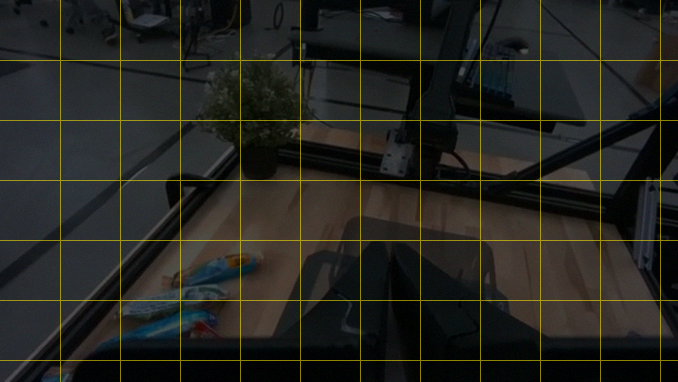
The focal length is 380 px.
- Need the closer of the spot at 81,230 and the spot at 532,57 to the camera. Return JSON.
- {"estimate": "spot at 532,57"}
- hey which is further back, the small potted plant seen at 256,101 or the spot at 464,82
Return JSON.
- {"estimate": "spot at 464,82"}
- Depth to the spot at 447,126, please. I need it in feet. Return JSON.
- {"estimate_ft": 2.1}
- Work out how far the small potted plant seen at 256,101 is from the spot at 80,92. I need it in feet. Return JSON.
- {"estimate_ft": 9.7}
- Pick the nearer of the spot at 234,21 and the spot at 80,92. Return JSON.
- {"estimate": "spot at 80,92"}
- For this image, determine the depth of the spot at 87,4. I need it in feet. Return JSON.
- {"estimate_ft": 11.8}
